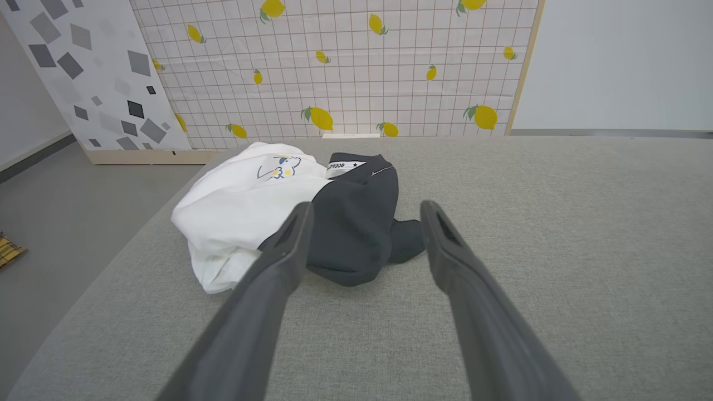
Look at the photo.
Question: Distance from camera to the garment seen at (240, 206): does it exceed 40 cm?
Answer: no

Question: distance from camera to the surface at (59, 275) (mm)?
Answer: approximately 731 mm

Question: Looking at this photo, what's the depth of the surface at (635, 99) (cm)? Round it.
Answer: approximately 105 cm

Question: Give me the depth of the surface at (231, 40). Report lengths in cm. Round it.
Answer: approximately 86 cm

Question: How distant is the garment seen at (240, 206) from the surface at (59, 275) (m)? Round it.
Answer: approximately 0.92 m

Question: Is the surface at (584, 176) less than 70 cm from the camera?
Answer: yes

